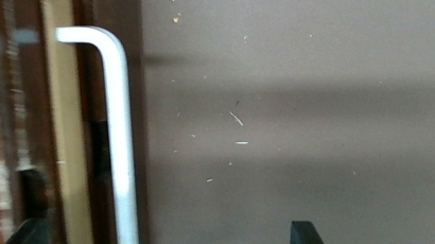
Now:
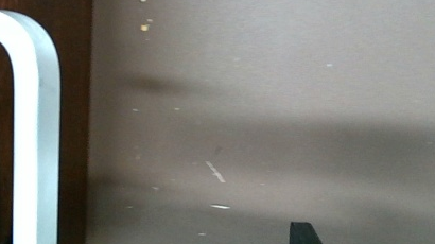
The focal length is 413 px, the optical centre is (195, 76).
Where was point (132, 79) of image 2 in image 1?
[169, 58]
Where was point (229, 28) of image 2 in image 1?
[238, 15]
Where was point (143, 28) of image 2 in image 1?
[175, 20]
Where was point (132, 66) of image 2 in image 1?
[168, 49]
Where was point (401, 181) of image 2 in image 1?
[365, 110]
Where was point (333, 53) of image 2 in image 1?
[313, 27]
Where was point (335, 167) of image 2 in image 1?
[320, 105]
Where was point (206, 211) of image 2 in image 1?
[232, 147]
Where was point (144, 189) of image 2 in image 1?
[185, 137]
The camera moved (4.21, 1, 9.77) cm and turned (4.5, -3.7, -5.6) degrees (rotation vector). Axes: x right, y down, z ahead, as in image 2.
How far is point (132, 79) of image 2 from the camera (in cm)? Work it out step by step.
In image 1: (169, 58)
Lens distortion: small
Without the rotation = (169, 58) rotated by (-4.5, 3.7, 5.6) degrees = (196, 89)
Disparity in x = 196 - 132 = 64 px
Pixels from centre = 196 - 195 = 1 px
Depth = (focal length * move right - pixels from centre * move ahead) / disparity = (413 * 4.21 - 1 * 9.77) / 64 = (1738.73 - 9.77) / 64 = 1728.96 / 64 = 27.0 cm
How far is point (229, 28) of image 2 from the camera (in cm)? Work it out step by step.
In image 1: (238, 15)
Lens distortion: small
Without the rotation = (238, 15) rotated by (-4.5, 3.7, 5.6) degrees = (269, 53)
Disparity in x = 269 - 229 = 40 px
Pixels from centre = 269 - 195 = 74 px
Depth = (focal length * move right - pixels from centre * move ahead) / disparity = (413 * 4.21 - 74 * 9.77) / 40 = (1738.73 - 722.98) / 40 = 1015.75 / 40 = 25.4 cm
